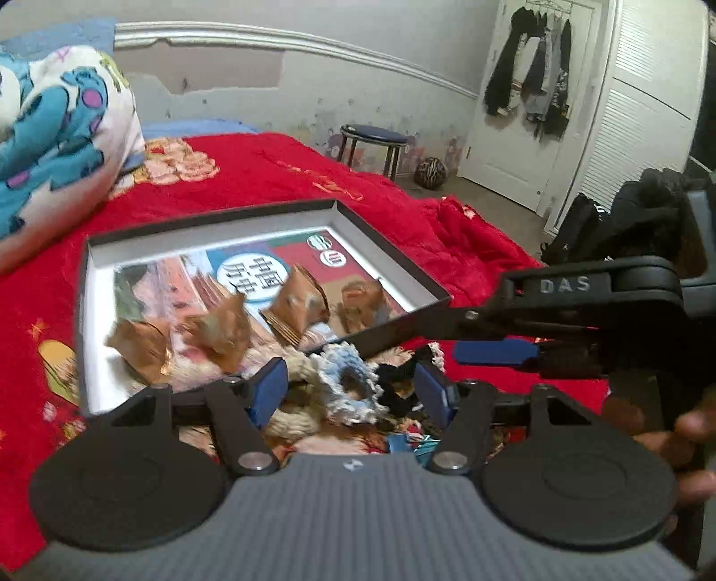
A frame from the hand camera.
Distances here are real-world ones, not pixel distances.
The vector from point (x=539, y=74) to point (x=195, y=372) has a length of 115.0 inches.
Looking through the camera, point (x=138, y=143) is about 19.6 inches away.
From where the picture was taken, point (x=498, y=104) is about 91.9 inches away.
